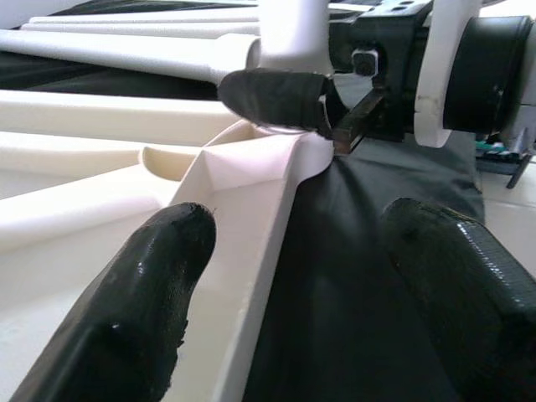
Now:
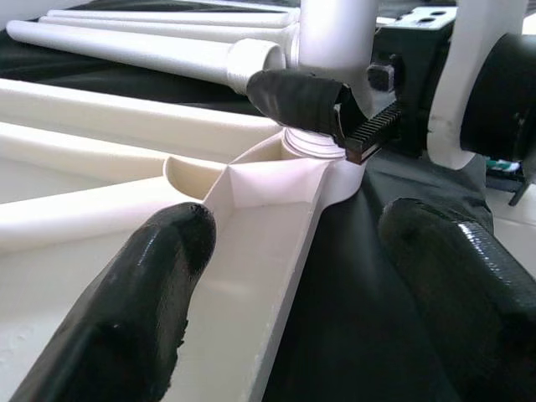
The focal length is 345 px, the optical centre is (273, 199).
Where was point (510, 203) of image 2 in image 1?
[507, 187]
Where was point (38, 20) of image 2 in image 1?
[20, 28]
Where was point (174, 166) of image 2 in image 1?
[150, 154]
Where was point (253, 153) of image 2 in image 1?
[226, 135]
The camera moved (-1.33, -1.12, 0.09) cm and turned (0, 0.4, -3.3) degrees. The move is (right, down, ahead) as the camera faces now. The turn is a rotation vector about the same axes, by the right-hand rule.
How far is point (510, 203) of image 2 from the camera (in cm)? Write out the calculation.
Same point in image 1: (507, 187)
Lens distortion: small
Corrected for the turn = (507, 187) rotated by (0, -0.4, 3.3) degrees = (504, 200)
Shift in x = 504 - 510 = -6 px, too small to triangulate
Estimated depth ~ 91.4 cm
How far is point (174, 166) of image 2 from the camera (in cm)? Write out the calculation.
Same point in image 1: (150, 154)
Lens distortion: small
Corrected for the turn = (150, 154) rotated by (0, -0.4, 3.3) degrees = (150, 147)
Shift in x = 150 - 174 = -24 px
Pixels from centre = 150 - 273 = -123 px
Depth = (focal length * move right - pixels from centre * move ahead) / shift = (345 * (-1.33) - (-123) * 0.09) / (-24) = (-458.85 - (-11.07)) / (-24) = -447.78 / (-24) = 18.7 cm
